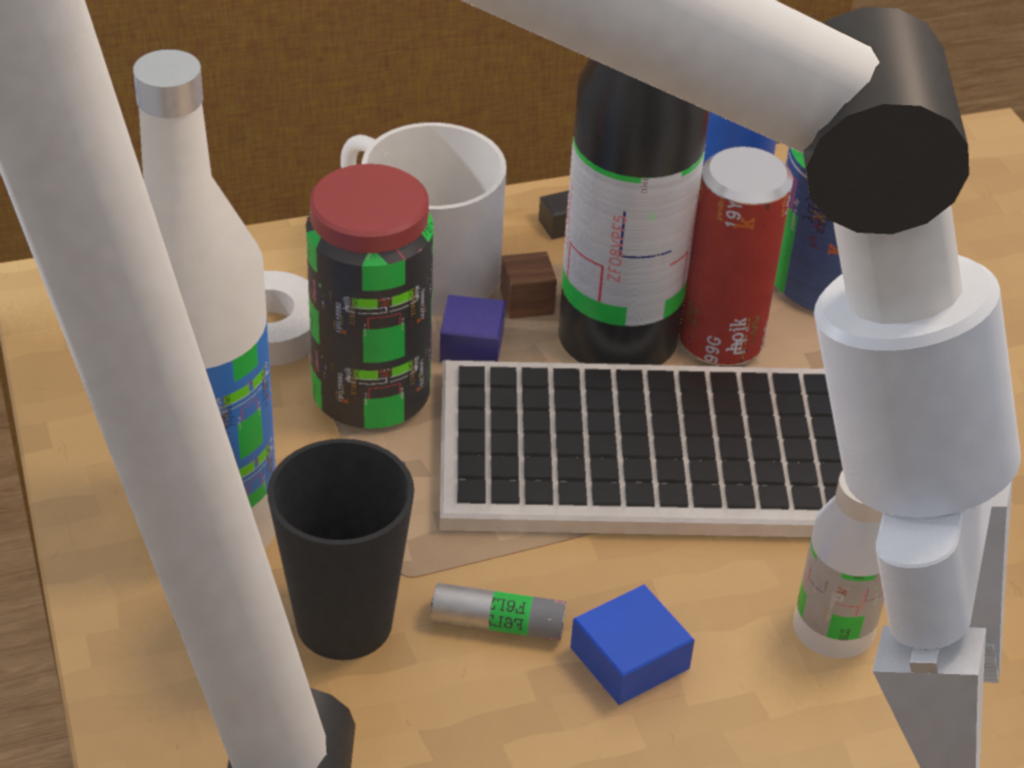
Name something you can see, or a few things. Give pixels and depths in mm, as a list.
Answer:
- battery (498, 611): 998 mm
- jar (370, 295): 1041 mm

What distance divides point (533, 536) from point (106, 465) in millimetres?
250

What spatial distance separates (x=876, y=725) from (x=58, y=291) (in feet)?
1.747

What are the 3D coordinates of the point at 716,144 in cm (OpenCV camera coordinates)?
(13.0, -15.2, 119.8)

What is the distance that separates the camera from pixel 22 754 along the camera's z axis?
203.6cm

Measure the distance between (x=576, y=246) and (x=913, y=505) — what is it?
452 millimetres

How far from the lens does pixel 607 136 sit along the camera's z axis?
3.444 feet

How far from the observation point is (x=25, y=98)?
1.850ft

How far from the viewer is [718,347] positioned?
1158 mm

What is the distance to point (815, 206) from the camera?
1158mm

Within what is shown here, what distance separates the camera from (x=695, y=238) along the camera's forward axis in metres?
1.126

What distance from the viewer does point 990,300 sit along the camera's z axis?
671 millimetres

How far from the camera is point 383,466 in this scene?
3.174 feet

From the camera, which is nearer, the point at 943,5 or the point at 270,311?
the point at 270,311

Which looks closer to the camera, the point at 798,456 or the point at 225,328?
the point at 225,328

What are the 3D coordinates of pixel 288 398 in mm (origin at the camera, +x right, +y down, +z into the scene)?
(-134, 9, 1136)

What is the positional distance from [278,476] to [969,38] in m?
2.468

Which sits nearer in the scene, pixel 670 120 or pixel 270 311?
pixel 670 120
